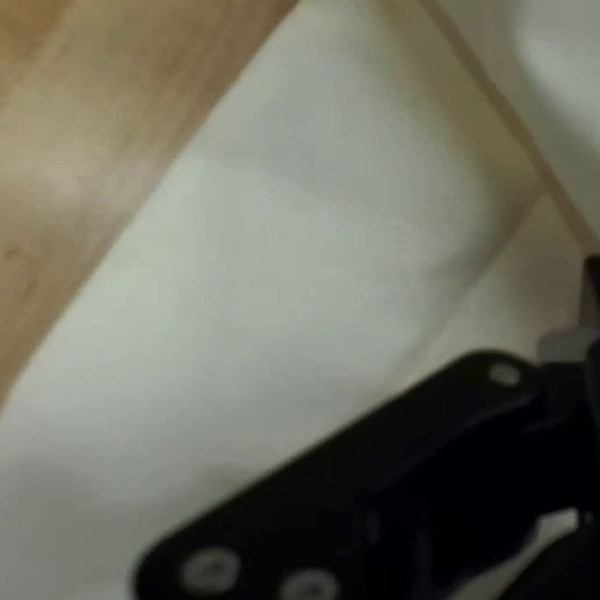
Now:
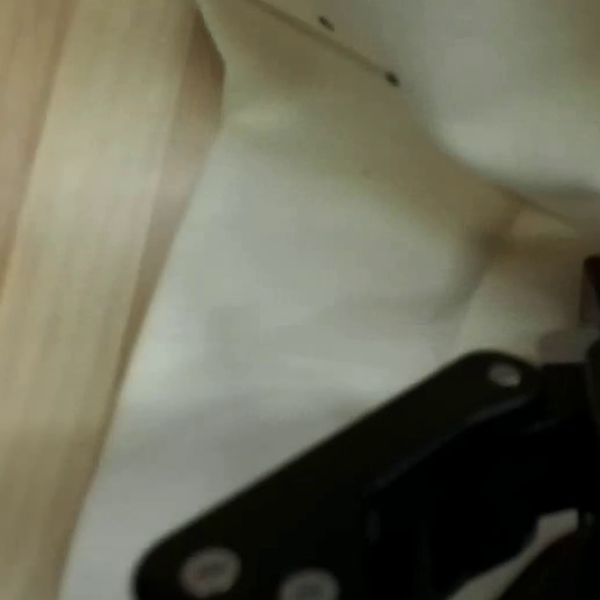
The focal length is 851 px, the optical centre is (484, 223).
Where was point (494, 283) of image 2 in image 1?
moved
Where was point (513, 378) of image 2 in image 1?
on the gripper
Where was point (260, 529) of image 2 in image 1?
on the gripper
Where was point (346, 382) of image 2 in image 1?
hidden
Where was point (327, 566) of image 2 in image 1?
on the gripper
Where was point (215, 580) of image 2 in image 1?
on the gripper
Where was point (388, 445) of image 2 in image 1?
on the gripper
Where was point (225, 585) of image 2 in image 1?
on the gripper
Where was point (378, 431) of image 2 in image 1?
on the gripper
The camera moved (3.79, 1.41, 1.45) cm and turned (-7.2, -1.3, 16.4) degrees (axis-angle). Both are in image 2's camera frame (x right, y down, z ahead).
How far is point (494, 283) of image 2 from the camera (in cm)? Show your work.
Same point in image 1: it moved, so can't triangulate
Depth ≈ 19.6 cm
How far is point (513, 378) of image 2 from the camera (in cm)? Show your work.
Same point in image 1: it moves with the camera, so can't triangulate
Depth ≈ 11.7 cm
